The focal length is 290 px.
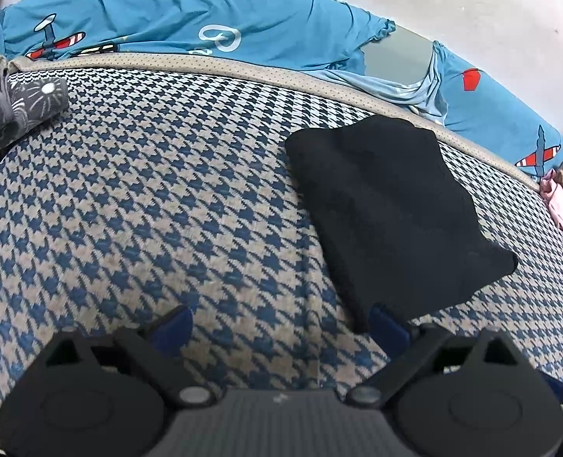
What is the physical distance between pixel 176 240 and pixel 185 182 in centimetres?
6.8

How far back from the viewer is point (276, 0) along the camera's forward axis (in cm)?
38.0

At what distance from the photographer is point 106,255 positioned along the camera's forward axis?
179mm

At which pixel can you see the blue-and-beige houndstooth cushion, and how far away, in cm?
(180,191), 24.2 cm

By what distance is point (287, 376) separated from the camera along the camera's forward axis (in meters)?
0.154

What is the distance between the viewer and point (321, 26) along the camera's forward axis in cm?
40.1

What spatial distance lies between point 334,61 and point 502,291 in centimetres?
42.4

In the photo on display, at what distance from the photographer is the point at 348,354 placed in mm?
173

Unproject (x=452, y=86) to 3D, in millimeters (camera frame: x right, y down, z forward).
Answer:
(333, -281, 445)

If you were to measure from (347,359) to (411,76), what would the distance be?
49.6 cm

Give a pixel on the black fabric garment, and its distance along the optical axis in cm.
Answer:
(387, 210), 23.5 cm

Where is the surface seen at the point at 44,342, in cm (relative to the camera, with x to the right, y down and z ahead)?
(-14.5, 6.8, 12.2)

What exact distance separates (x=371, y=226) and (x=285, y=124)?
0.192 meters

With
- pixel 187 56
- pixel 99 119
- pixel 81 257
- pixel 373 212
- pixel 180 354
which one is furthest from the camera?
pixel 187 56

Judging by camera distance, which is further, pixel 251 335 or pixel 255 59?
pixel 255 59

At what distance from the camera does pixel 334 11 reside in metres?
0.390

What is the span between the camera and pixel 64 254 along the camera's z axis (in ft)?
0.550

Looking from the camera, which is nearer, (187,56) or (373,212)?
(373,212)

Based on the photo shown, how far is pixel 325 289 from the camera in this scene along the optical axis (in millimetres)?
203
